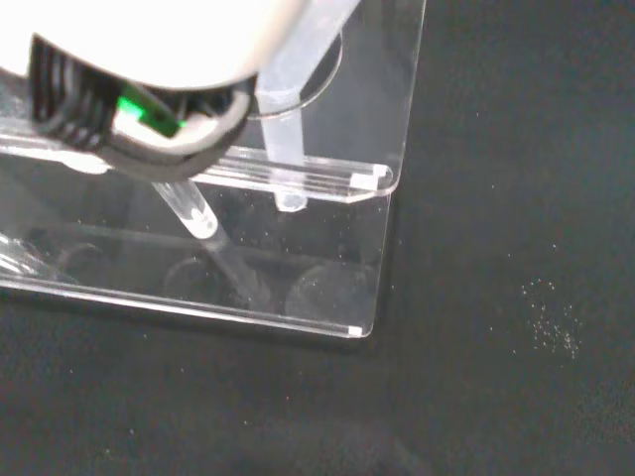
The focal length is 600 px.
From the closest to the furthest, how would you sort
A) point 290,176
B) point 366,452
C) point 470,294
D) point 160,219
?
point 290,176 → point 366,452 → point 470,294 → point 160,219

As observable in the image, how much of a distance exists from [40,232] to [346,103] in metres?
0.251

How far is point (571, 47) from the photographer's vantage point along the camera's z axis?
36.1cm

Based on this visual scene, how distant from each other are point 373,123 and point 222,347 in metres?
0.197

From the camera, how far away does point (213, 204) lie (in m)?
0.343

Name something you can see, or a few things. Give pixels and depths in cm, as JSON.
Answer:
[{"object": "stem", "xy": [281, 149], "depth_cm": 15.8}]

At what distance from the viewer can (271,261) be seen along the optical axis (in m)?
0.331

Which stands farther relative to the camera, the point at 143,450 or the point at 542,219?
the point at 542,219

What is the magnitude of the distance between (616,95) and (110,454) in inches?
13.26

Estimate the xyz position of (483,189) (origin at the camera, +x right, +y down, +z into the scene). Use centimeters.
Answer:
(9.1, -2.7, 33.7)

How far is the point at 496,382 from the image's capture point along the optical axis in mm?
306

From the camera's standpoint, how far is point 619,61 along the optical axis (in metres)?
0.356

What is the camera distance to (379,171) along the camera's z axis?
0.496ft

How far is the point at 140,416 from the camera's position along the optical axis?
12.28 inches

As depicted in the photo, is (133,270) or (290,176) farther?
(133,270)

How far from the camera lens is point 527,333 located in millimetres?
313

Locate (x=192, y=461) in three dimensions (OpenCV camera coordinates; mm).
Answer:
(-63, 111, 303)

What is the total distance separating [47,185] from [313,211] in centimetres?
15.5
